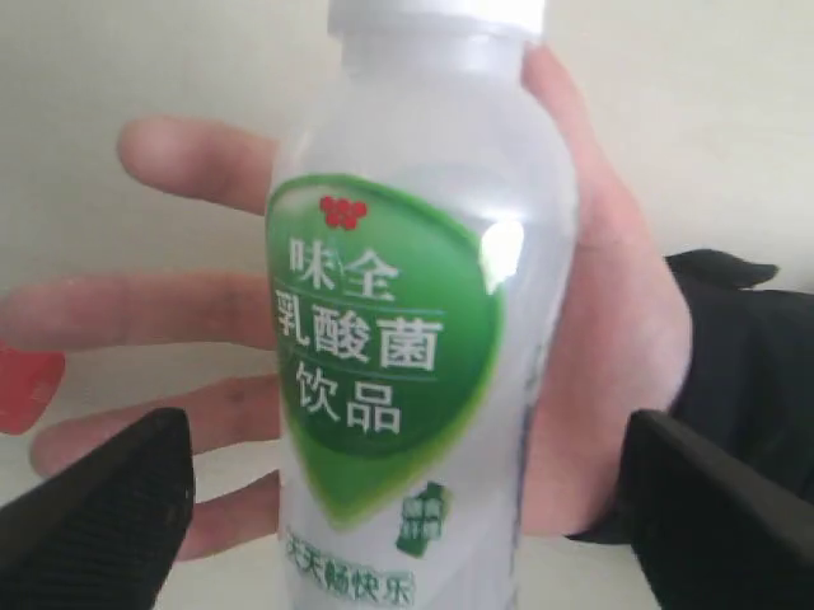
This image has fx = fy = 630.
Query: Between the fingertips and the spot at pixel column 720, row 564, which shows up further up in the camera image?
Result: the fingertips
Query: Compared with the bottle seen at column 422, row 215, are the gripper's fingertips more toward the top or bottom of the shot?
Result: bottom
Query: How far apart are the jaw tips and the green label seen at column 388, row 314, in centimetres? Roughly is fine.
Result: 3
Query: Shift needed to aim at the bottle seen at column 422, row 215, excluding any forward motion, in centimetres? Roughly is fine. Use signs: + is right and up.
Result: [0, 5]
